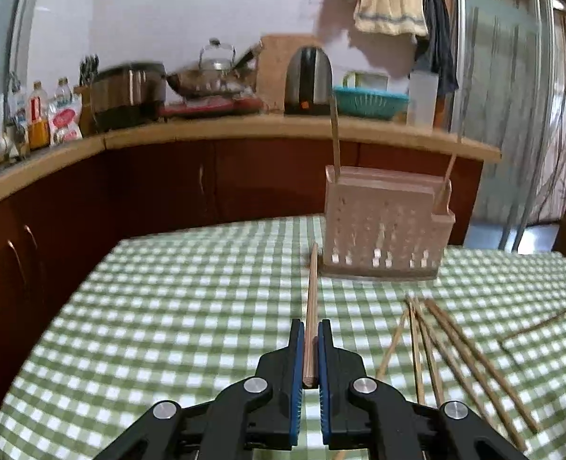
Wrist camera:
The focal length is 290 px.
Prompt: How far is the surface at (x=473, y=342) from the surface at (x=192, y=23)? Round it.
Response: 1.47 metres or so.

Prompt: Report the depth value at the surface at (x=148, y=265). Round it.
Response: Around 0.44 metres.

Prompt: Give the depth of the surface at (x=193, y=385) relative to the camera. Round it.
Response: Approximately 0.24 metres.

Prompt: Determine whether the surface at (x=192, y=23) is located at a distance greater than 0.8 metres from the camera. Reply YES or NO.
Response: YES

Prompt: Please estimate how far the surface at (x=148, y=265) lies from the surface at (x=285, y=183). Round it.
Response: Around 0.42 metres, point to point.

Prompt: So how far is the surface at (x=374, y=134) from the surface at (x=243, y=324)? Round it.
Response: About 0.54 metres apart.

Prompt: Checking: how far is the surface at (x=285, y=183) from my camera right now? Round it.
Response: It's roughly 0.75 metres from the lens.

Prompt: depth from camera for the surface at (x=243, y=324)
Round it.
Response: Its depth is about 0.32 metres.

